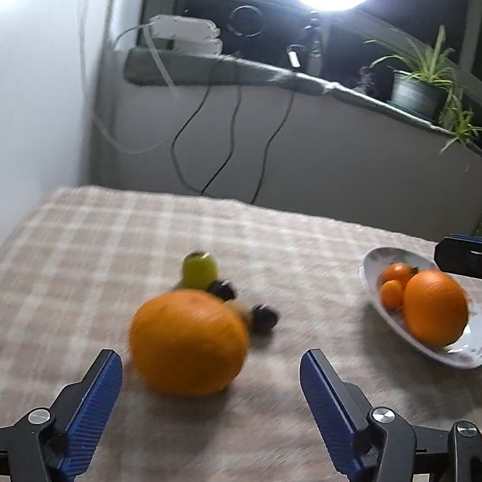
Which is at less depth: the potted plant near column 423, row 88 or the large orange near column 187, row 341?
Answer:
The large orange is in front.
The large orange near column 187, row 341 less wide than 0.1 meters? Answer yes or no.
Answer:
Yes
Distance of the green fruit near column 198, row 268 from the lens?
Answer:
Around 0.259 meters.
